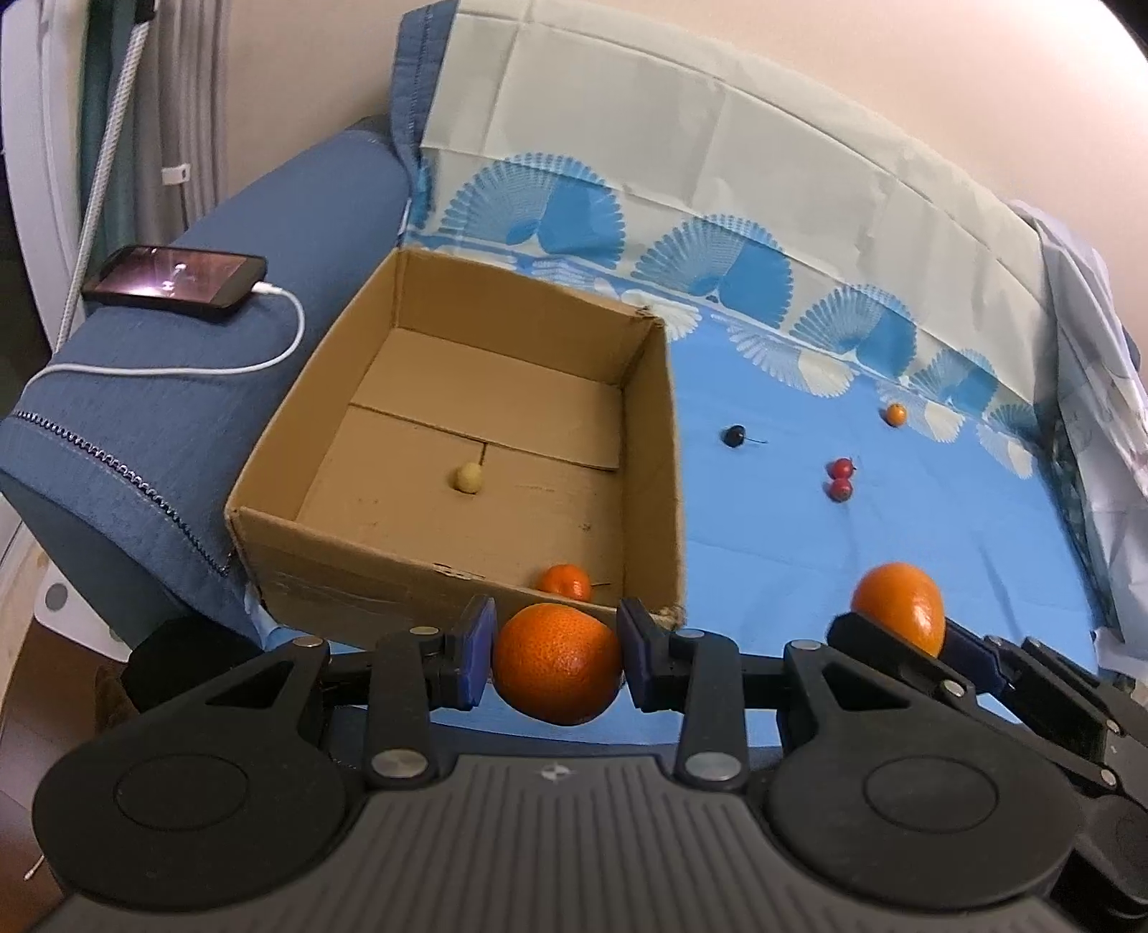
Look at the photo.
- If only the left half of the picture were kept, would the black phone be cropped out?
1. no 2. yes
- 1
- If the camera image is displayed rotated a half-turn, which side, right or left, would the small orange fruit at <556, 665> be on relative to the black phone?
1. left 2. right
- 1
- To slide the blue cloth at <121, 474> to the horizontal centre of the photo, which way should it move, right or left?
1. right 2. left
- 1
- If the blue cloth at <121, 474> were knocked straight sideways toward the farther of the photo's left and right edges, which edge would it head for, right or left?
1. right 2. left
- 1
